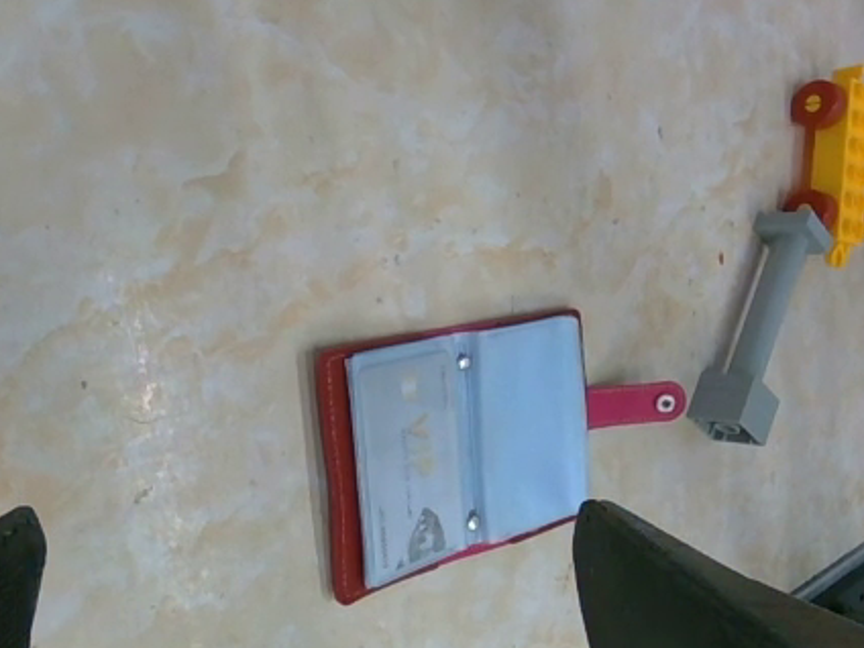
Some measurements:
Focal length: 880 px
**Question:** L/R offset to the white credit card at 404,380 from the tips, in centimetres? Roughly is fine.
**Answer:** right: 4 cm

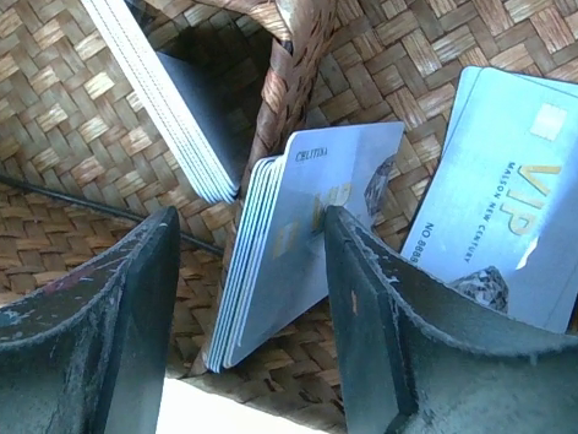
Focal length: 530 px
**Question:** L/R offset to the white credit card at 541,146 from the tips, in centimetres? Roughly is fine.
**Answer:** right: 10 cm

